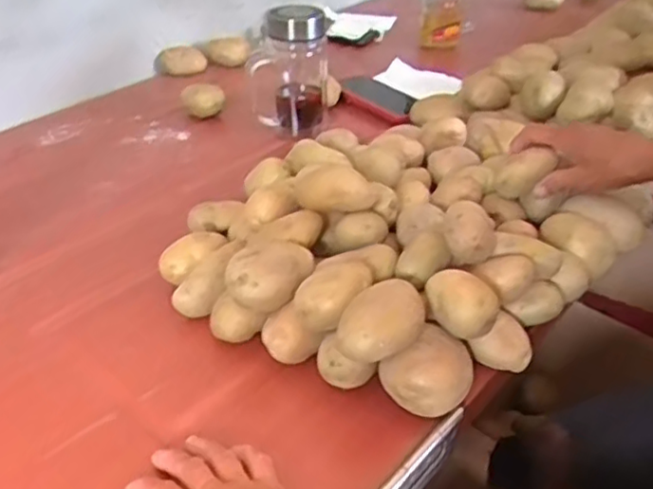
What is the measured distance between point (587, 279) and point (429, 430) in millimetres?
216

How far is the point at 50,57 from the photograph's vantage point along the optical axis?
955 mm

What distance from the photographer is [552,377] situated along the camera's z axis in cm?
88.6

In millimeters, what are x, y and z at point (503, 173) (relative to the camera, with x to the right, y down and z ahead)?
(183, -73, 692)

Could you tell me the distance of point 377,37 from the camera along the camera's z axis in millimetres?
1312

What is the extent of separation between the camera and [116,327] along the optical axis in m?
0.606

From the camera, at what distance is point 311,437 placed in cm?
50.9

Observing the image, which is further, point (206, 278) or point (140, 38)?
point (140, 38)

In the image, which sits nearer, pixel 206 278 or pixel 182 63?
pixel 206 278

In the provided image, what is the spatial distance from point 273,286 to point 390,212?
0.156 metres

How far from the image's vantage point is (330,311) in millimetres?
505

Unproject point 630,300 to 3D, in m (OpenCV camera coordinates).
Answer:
(0.475, 0.088, 1.048)

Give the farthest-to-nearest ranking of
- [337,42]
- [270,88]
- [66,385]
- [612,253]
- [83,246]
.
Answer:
[337,42] > [270,88] > [83,246] > [612,253] > [66,385]

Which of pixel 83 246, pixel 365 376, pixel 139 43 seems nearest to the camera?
pixel 365 376

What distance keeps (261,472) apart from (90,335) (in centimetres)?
24.0

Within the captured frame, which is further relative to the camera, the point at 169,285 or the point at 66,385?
the point at 169,285

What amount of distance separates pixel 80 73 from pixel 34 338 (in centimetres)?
53.1

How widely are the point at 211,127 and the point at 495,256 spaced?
1.666 feet

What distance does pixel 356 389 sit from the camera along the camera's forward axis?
52.1 cm

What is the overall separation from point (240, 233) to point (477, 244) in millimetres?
245

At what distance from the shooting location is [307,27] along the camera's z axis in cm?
84.7

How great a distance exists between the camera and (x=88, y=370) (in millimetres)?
569

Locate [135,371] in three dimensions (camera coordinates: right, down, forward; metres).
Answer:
(-0.164, 0.110, 0.568)
